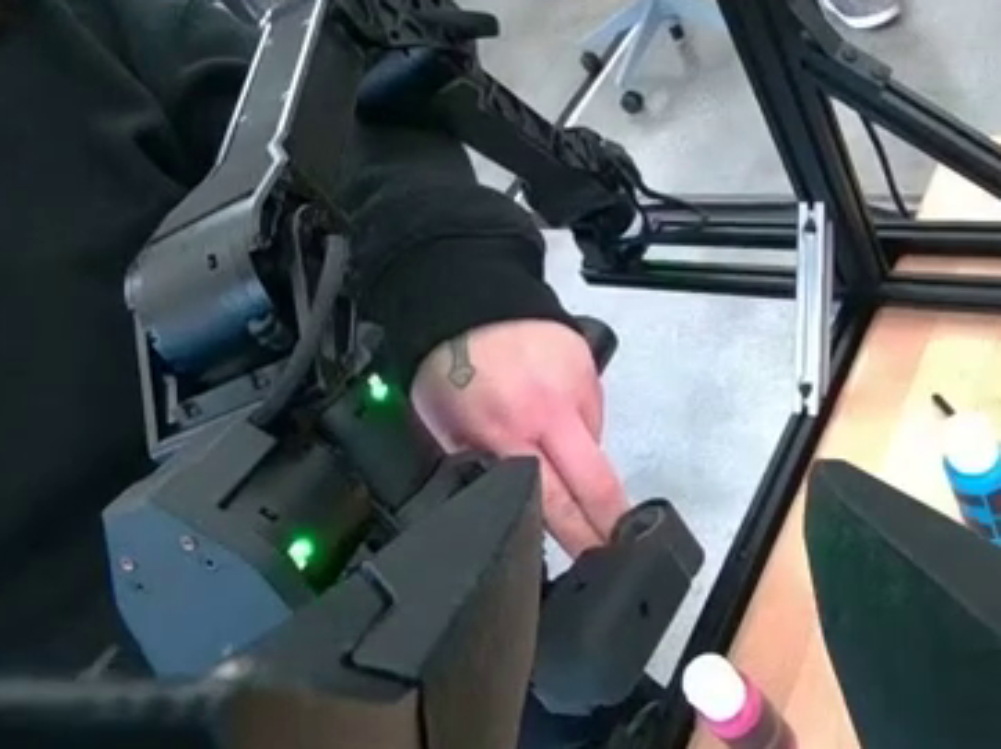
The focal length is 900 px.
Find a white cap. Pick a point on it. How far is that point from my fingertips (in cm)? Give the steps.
Where the fingertips would meet: at (685, 496), depth ≈ 10.9 cm
White cap: at (717, 692), depth ≈ 44.8 cm
Forward = object depth - fingertip depth = 44.8 - 10.9 = 33.9 cm
Right of the fingertips ≈ 4.9 cm
Down from the fingertips ≈ 15.6 cm
Straight-line distance = √(forward² + right² + down²) = √(33.9² + 4.9² + 15.6²) = 37.6 cm
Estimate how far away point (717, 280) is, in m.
0.78
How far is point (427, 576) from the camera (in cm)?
7.3
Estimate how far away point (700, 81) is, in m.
2.71
